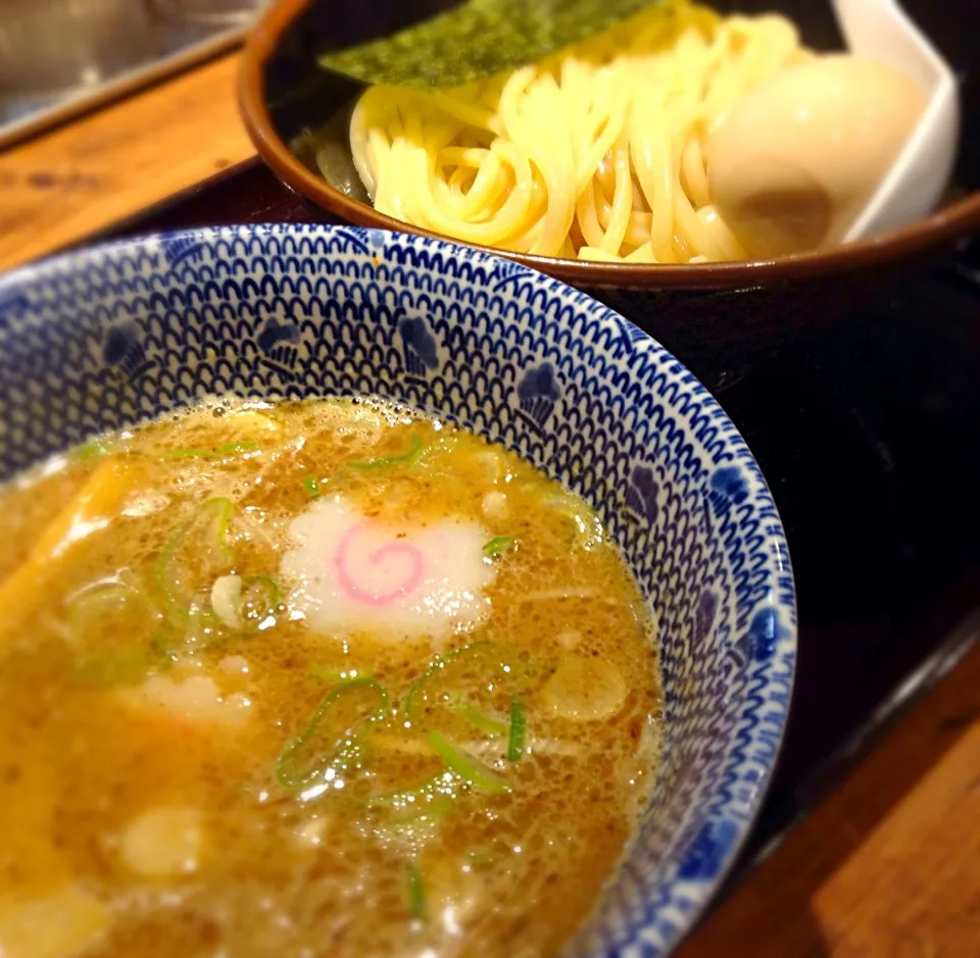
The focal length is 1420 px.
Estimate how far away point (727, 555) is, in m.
0.206
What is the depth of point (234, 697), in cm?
22.6
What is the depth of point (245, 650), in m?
0.232
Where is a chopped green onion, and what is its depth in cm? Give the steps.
Pixel: (207, 545)
Edge pixels: (166, 602), (226, 499)
Apparent span = √((226 − 166)² + (602 − 499)²) = 119 px
Real span ≈ 2.1 cm
Depth = focal length × real span / apparent span = 1420 × 2.1 / 119 = 25.1 cm
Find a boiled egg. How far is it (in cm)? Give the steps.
Pixel: (807, 152)
Edge pixels: (728, 225), (899, 72)
Apparent span = √((899 − 728)² + (225 − 72)²) = 229 px
Real span ≈ 4.8 cm
Depth = focal length × real span / apparent span = 1420 × 4.8 / 229 = 29.8 cm
